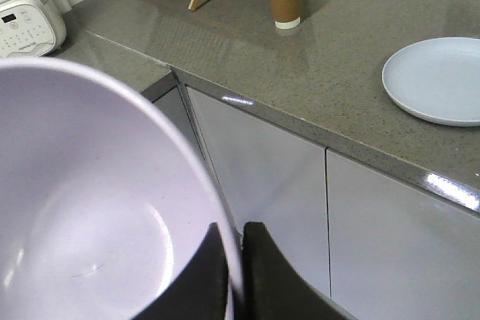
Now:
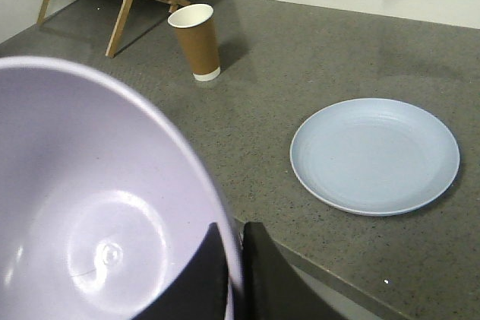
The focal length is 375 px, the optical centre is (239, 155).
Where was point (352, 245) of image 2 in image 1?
[444, 150]
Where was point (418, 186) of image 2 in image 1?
out of view
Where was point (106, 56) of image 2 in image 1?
[189, 9]
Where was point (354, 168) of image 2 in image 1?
[440, 93]
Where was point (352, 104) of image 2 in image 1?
[436, 42]
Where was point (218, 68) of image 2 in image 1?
[298, 18]
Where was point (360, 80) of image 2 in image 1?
[437, 26]
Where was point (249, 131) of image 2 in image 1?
[335, 67]
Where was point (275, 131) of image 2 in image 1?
[360, 67]
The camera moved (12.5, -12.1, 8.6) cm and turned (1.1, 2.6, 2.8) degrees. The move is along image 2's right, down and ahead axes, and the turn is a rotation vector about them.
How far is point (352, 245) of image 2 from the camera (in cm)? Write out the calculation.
Match in image 1: (444, 150)
Lens distortion: small
With the camera's turn undone = (444, 150) rotated by (-1.1, -2.6, -2.8) degrees = (422, 148)
Disparity in y = 148 - 245 = -97 px
Pixels from centre = 148 - 155 = -7 px
Depth = (focal length · move down - pixels from centre · move ahead) / disparity = (375 · (-12.1) - (-7) · 8.6) / (-97) = (-4537.5 - (-60.2)) / (-97) = -4477.3 / (-97) = 46.2 cm
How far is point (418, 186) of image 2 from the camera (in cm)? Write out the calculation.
Match in image 1: out of view, so can't triangulate
Depth ≈ 48.9 cm
